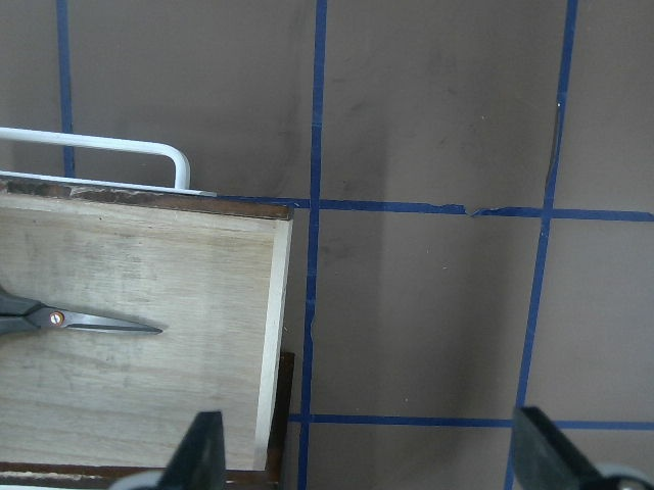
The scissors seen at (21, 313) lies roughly 0.316 m from the fingertips.
